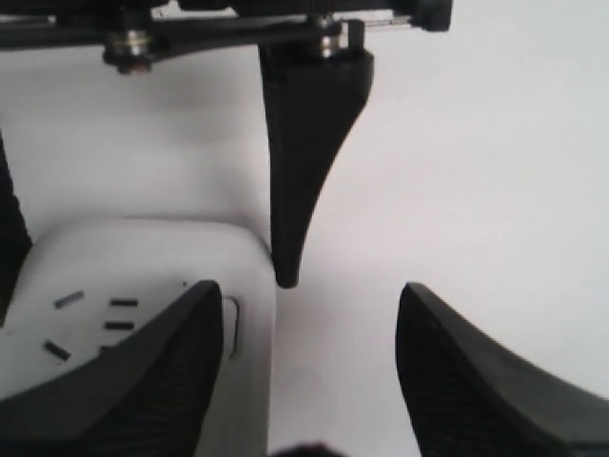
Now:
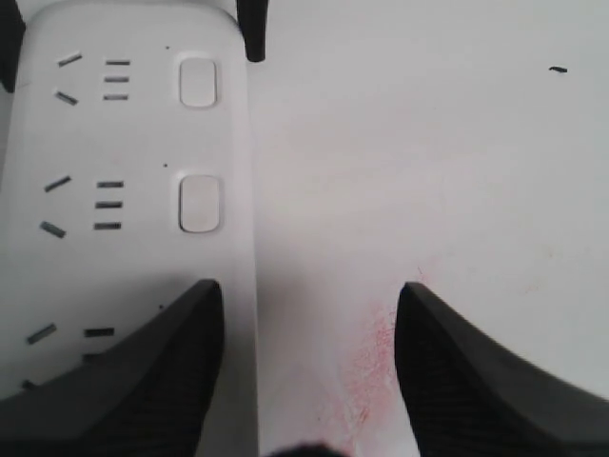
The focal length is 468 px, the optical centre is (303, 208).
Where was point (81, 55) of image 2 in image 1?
[83, 293]
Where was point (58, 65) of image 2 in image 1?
[54, 306]
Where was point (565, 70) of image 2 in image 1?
out of view
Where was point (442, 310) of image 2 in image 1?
on the gripper
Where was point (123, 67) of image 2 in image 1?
[129, 311]
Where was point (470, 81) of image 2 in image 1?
[536, 295]
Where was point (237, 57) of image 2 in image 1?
[263, 294]
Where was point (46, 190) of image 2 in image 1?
out of view
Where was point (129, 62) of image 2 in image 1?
[137, 304]
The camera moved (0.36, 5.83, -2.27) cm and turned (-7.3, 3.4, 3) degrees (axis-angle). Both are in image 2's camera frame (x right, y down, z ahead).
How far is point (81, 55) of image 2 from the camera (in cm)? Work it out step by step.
Same point in image 1: (83, 293)
Lens distortion: small
Without the rotation = (83, 293) rotated by (7.3, -3.4, -3) degrees = (55, 246)
Parallax in y = 246 − 55 = 191 px
Pixels from centre = 246 − 208 = 38 px
Depth = (focal length × move down − pixels from centre × move ahead) ÷ parallax = (468 × 5.83 − 38 × (-2.27)) ÷ 191 = (2728.44 − (-86.26)) ÷ 191 = 2814.7 ÷ 191 = 14.7 cm
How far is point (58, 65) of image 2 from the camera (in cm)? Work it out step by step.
Same point in image 1: (54, 306)
Lens distortion: small
Without the rotation = (54, 306) rotated by (7.3, -3.4, -3) degrees = (27, 261)
Parallax in y = 261 − 65 = 196 px
Pixels from centre = 261 − 208 = 53 px
Depth = (focal length × move down − pixels from centre × move ahead) ÷ parallax = (468 × 5.83 − 53 × (-2.27)) ÷ 196 = (2728.44 − (-120.31)) ÷ 196 = 2848.75 ÷ 196 = 14.5 cm
